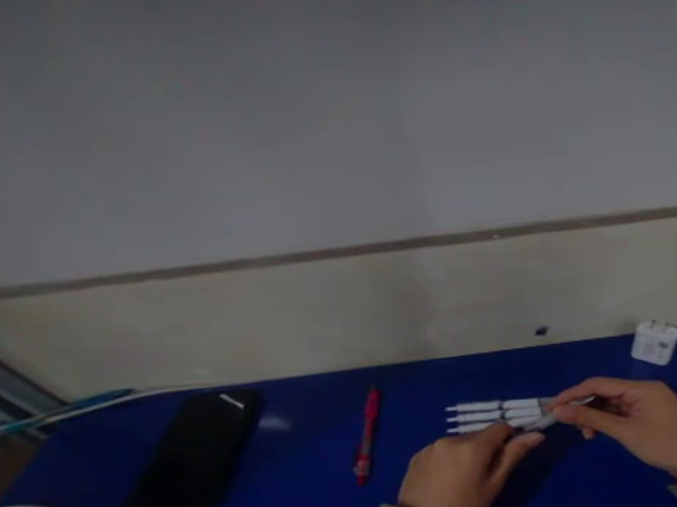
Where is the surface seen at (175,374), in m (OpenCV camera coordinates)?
(-0.185, 0.187, 0.610)

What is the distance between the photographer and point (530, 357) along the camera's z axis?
0.493 metres

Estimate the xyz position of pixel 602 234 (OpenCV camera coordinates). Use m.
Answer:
(0.255, -0.033, 0.441)

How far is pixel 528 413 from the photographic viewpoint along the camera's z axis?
15.65 inches

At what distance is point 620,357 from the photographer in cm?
45.7

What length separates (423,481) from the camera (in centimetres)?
30.7

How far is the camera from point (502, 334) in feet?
1.687

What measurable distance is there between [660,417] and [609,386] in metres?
0.048

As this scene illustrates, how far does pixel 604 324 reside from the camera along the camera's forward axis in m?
0.482

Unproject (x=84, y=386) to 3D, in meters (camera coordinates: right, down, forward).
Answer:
(-0.284, 0.208, 0.632)

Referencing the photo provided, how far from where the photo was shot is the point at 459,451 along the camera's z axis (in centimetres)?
30.3

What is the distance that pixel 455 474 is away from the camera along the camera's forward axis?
291 millimetres

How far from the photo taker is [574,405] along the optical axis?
308 millimetres

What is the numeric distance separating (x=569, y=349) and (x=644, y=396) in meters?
0.210
